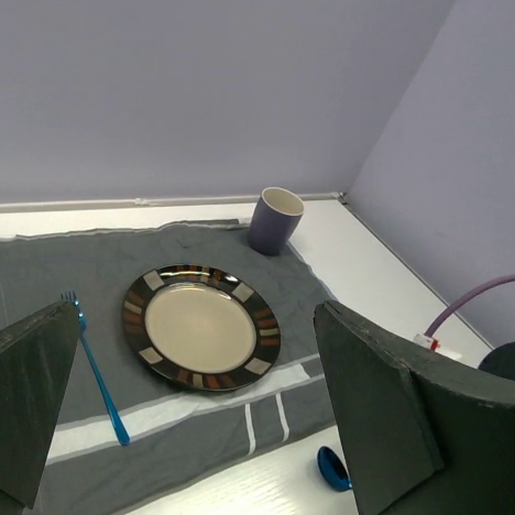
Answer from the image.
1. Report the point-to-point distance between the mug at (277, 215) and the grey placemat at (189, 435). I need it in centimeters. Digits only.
38.6
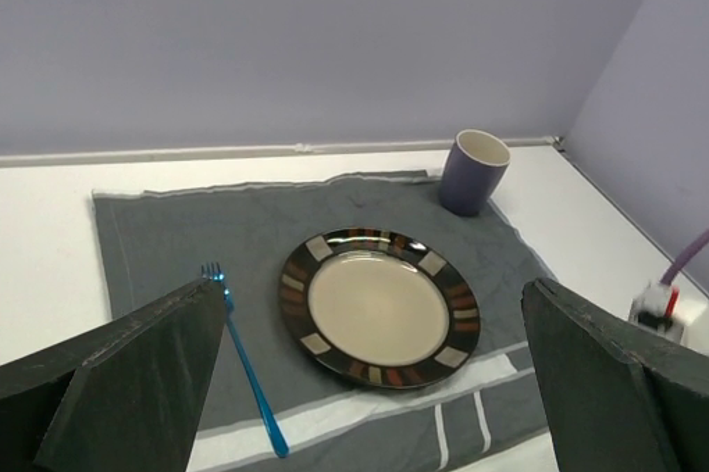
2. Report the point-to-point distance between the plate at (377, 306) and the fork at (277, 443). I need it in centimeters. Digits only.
18.7
